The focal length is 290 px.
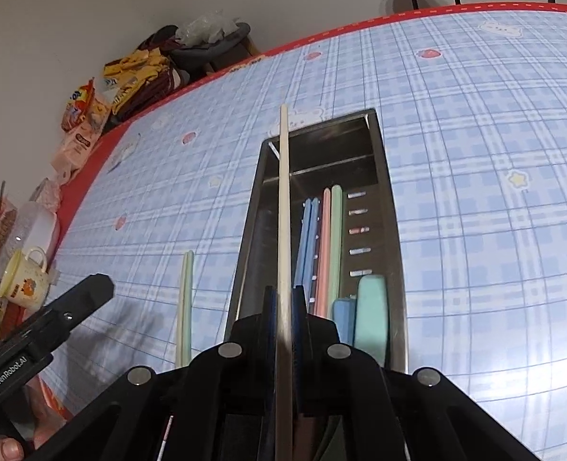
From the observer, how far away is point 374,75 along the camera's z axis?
29.2 centimetres

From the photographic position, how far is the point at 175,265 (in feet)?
0.88

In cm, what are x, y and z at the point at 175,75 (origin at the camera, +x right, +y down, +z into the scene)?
(-36.5, -52.0, 84.0)

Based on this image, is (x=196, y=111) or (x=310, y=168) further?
(x=196, y=111)

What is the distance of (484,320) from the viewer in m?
0.13

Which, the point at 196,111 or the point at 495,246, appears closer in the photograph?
the point at 495,246

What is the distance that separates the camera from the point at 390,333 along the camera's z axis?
119mm

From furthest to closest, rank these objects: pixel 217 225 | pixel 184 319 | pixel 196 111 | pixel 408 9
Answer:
pixel 408 9
pixel 196 111
pixel 217 225
pixel 184 319

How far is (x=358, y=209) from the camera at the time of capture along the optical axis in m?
0.21

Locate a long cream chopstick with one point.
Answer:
(283, 207)

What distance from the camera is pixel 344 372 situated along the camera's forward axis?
0.07 metres

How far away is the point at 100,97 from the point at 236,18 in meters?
0.67

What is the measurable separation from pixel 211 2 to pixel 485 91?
122.2 cm

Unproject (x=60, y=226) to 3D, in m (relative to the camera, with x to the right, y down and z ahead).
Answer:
(-0.512, -0.004, 0.531)

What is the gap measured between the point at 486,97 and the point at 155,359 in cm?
37.9

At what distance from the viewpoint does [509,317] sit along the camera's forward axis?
12.2 centimetres

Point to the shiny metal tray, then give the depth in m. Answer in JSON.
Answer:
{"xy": [384, 169], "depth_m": 0.165}

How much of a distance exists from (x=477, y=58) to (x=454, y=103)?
0.10 m

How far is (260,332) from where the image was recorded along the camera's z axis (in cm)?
9.1
